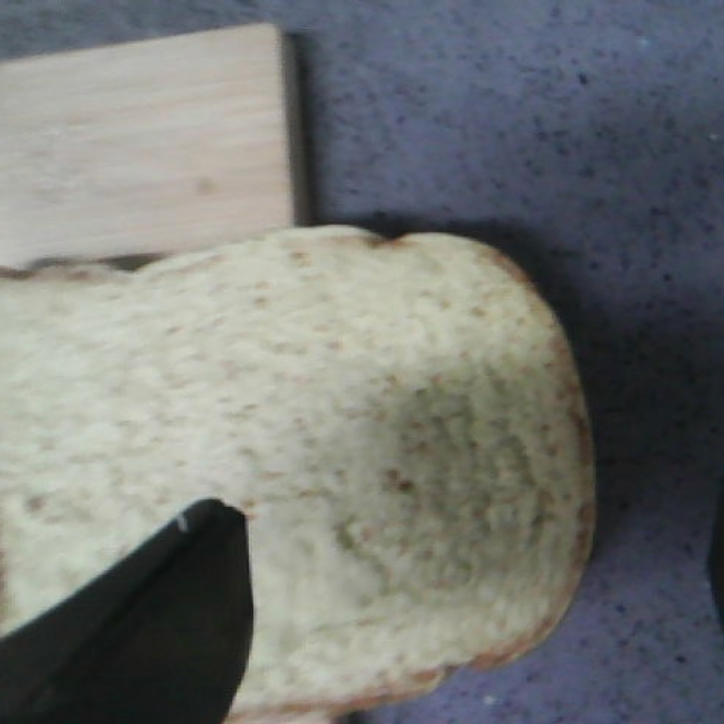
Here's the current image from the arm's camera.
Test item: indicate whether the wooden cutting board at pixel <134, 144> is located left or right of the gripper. left
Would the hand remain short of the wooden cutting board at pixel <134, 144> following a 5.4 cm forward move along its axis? yes
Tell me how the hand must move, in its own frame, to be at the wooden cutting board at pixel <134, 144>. 9.4 cm to the left; 5.0 cm up; 11.3 cm forward
